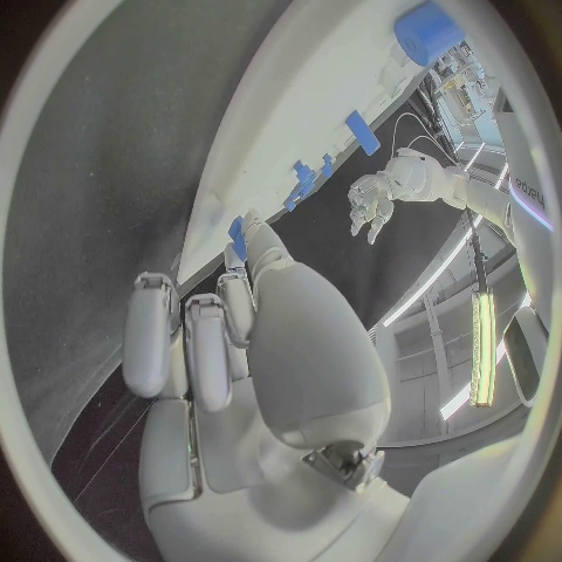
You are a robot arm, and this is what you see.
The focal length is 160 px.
What's the distance from my viewpoint to the surface at (403,379)? Measure in cm. Just the number.
Answer:
194.6
What's the distance to the surface at (398,361) from the camera position? Measure in cm. Just the number.
Answer:
210.5
which is deeper the surface at (409,255) or the surface at (199,244)
Answer:
surface at (409,255)
Which sits in front relative to the camera, the surface at (200,221) or the surface at (408,286)?
Answer:
surface at (200,221)
What is the depth value of the surface at (403,393)? Measure in cm. Just the number.
Answer:
183.6
What is the true 3D distance from the surface at (409,255) to the surface at (200,221)? Measure in cm. Just the number.
Answer:
153.0
How far off is the surface at (398,361) from the surface at (199,244)? Measure in cm. Just the number.
Answer:
316.3
